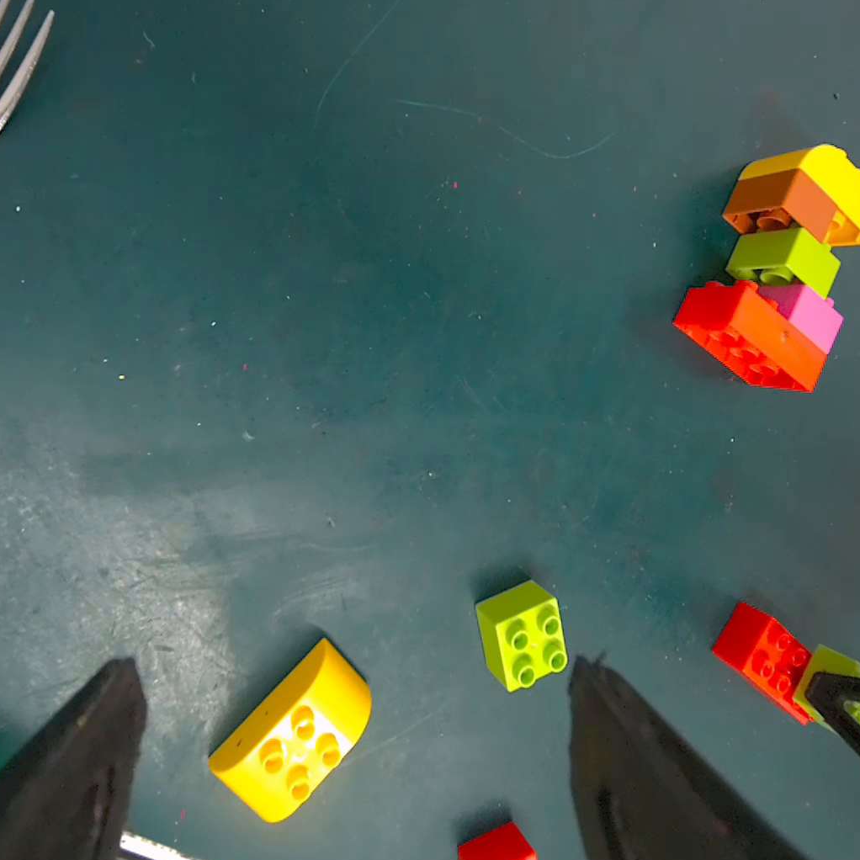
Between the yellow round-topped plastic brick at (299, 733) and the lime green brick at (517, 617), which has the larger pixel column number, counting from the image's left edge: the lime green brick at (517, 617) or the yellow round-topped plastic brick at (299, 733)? The lime green brick.
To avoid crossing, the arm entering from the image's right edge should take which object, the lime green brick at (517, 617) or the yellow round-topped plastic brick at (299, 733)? The lime green brick.
